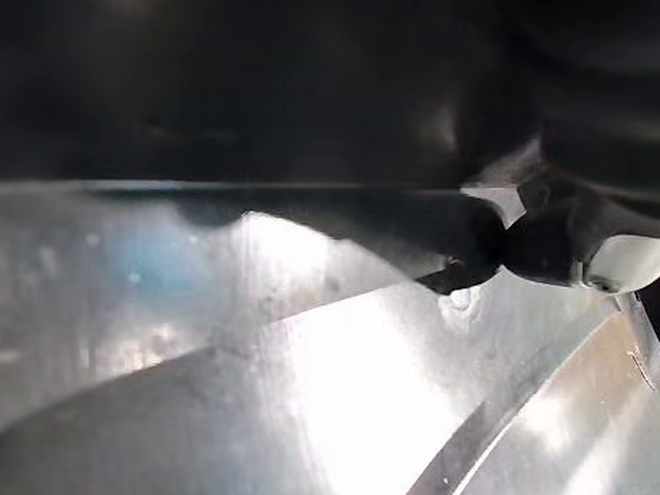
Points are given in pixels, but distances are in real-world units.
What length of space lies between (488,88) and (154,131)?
56mm

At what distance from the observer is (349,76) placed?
0.07 m

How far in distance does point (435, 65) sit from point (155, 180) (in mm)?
56

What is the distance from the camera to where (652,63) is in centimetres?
5.1

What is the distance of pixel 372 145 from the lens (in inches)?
3.47

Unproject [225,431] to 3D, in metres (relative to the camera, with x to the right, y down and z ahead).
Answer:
(-0.017, 0.031, 0.072)

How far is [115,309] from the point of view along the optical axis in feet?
0.23

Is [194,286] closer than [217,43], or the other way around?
[217,43]

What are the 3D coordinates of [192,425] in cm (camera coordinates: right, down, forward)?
(-2.1, 2.8, 6.8)

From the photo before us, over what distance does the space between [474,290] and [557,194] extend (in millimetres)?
29

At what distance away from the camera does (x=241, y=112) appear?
75mm

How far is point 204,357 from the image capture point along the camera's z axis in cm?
7.6

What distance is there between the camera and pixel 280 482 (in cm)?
7.3

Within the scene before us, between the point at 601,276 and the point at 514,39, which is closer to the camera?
the point at 514,39

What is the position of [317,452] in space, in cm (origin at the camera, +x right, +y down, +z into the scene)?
(-0.2, 4.0, 8.1)

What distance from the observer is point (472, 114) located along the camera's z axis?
8.2 cm

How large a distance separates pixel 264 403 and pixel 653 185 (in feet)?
0.24

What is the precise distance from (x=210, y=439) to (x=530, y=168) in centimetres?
9.4

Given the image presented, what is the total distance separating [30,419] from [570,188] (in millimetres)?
103

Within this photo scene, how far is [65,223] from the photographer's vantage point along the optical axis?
0.253 ft
